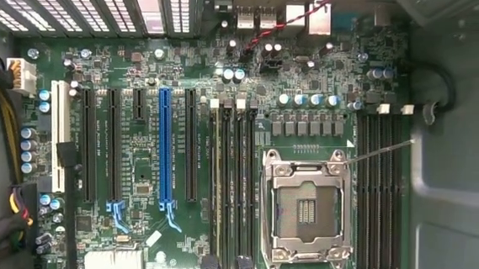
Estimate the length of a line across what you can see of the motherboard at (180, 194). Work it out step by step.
Actual span ≈ 30.6 cm
Edge pixels: (40, 202), (409, 182)
Span in pixels = sqrt((409 - 40)^2 + (202 - 182)^2) = 370 px
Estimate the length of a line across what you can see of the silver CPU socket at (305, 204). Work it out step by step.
Actual span ≈ 8.3 cm
Edge pixels: (305, 161), (306, 262)
Span in pixels = sqrt((306 - 305)^2 + (262 - 161)^2) = 101 px
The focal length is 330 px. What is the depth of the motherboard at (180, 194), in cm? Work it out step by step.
Distance = focal length * actual span / span in pixels = 330 * 30.6 / 370 = 27.3 cm
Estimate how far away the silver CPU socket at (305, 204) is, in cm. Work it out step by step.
Distance = focal length * actual span / span in pixels = 330 * 8.3 / 101 = 27.1 cm
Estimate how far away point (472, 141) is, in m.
0.228
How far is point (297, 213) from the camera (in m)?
0.275
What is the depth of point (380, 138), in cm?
27.8
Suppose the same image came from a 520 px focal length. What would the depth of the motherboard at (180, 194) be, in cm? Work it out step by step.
Distance = focal length * actual span / span in pixels = 520 * 30.6 / 370 = 43.0 cm
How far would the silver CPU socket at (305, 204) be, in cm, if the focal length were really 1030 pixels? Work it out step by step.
Distance = focal length * actual span / span in pixels = 1030 * 8.3 / 101 = 84.6 cm
